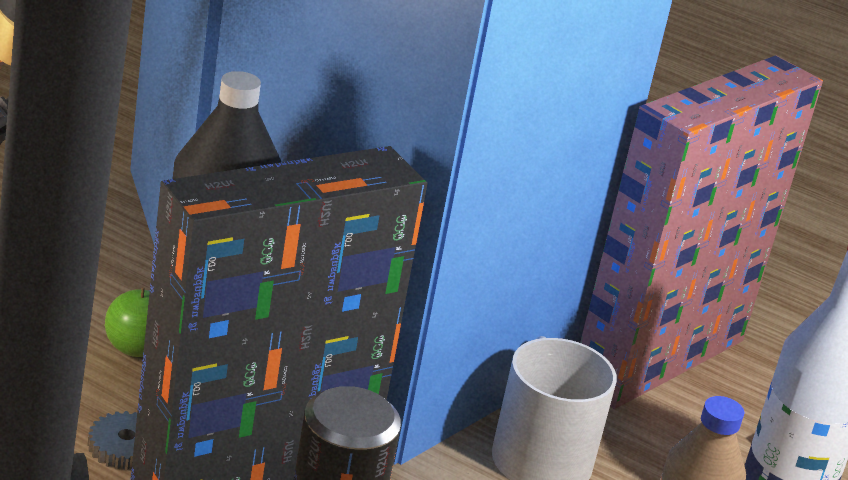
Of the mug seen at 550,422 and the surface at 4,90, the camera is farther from the surface at 4,90.
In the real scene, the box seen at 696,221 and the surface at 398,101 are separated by 1.1 feet, point to point.
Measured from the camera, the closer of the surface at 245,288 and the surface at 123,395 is the surface at 245,288.
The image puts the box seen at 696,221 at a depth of 5.4 feet.
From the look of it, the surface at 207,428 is 4.7 feet from the camera.
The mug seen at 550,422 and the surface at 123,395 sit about 1.2 feet from each other.
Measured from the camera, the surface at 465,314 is 5.1 feet away.
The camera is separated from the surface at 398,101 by 4.8 feet.
